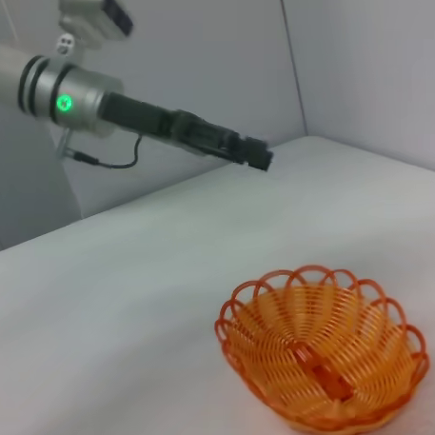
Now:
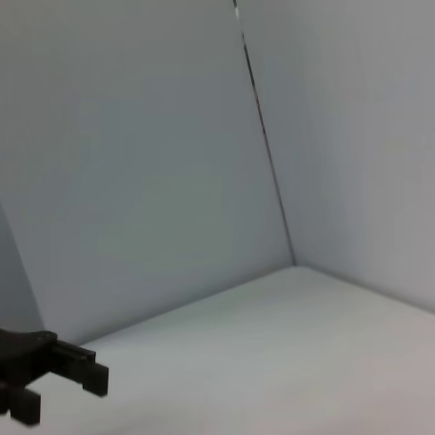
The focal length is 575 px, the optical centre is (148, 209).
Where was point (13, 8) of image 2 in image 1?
out of view
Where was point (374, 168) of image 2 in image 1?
[385, 35]
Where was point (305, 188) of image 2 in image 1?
[320, 60]
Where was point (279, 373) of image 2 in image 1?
[287, 221]
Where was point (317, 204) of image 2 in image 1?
[331, 74]
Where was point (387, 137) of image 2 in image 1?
[399, 4]
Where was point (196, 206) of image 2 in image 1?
[216, 79]
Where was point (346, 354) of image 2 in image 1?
[346, 204]
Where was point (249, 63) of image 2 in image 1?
out of view
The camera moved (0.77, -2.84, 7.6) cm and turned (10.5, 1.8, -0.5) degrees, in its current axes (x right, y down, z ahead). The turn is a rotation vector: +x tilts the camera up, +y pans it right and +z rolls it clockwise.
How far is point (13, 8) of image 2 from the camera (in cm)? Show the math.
In image 1: out of view, so can't triangulate
Depth by eye: about 74.5 cm
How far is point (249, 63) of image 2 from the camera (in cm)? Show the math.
In image 1: out of view, so can't triangulate
Depth by eye: about 84.5 cm
